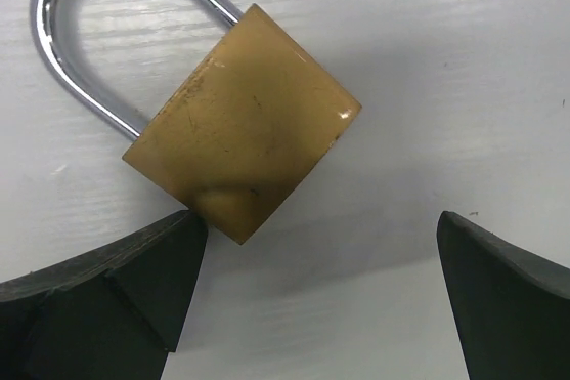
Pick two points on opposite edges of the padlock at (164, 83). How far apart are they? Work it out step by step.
Actual size ≈ 5.9 cm
Opposite edges: (121, 132), (233, 6)
Apparent size = √((233 - 121)² + (132 - 6)²) = 169 px
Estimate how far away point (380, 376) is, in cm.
18.9
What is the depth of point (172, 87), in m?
0.14
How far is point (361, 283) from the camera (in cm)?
17.5
